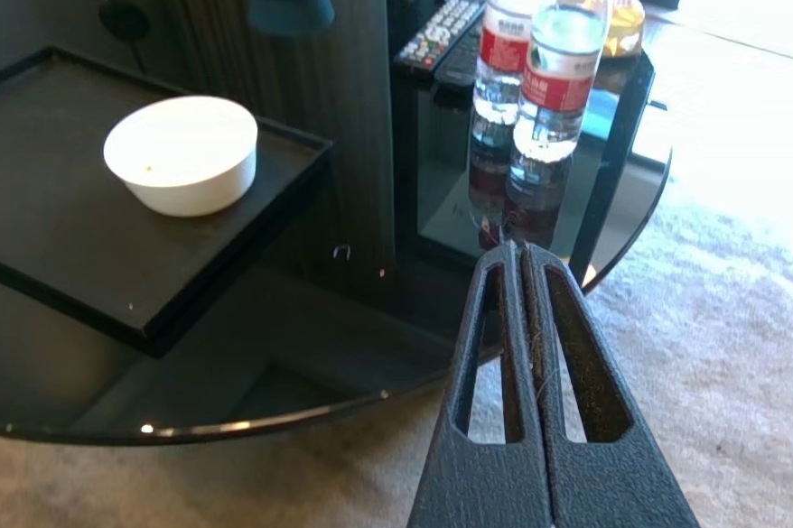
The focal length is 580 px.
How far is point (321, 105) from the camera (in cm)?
61.0
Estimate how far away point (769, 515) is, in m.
0.82
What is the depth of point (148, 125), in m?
0.51
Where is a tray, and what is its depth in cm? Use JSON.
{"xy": [4, 180], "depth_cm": 49.5}
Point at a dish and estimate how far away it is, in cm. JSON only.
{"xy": [181, 152], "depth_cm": 50.1}
